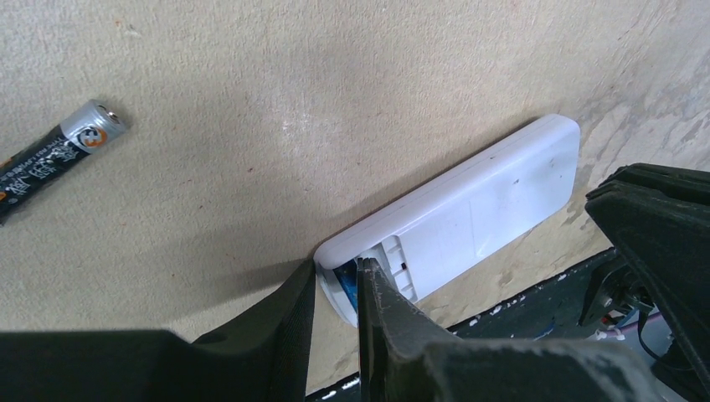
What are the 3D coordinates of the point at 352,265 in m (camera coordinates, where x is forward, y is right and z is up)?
(0.146, -0.003, -0.025)

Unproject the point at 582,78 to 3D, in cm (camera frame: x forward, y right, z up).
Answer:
(17.5, 10.9, 6.2)

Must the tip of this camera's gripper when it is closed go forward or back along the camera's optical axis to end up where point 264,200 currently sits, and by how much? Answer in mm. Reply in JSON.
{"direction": "back", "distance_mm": 23}

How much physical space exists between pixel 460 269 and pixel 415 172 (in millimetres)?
54

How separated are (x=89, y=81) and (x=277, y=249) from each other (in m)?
0.078

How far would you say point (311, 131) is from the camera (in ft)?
0.395

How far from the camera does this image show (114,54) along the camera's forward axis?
8.6cm

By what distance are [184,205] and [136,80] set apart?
0.127ft

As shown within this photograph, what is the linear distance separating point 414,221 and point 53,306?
0.403 feet

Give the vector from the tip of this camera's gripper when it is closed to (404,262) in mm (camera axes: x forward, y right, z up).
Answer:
(5, 27, -1)

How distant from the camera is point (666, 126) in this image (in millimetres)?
242

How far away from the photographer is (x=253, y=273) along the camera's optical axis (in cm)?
13.8

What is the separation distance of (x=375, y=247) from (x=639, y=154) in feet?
0.706

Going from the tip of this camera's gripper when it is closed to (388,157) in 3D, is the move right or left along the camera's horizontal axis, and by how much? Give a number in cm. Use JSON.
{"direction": "right", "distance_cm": 1.9}

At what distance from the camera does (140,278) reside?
0.118 metres

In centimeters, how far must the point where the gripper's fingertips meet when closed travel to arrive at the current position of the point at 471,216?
6.0

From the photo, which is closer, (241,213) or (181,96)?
(181,96)

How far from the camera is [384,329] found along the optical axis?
78 mm

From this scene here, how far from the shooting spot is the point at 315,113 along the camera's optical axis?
0.118 m

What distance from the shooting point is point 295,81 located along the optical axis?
0.110m

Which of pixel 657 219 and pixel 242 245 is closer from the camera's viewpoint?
pixel 657 219

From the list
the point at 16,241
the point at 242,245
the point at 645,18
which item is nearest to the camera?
the point at 16,241

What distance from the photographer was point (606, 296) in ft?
1.072

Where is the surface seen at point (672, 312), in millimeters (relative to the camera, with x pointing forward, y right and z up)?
(110, 96, -34)

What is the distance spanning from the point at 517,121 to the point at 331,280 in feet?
0.368

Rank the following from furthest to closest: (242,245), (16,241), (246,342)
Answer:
(242,245)
(16,241)
(246,342)

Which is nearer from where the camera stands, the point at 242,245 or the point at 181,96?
the point at 181,96
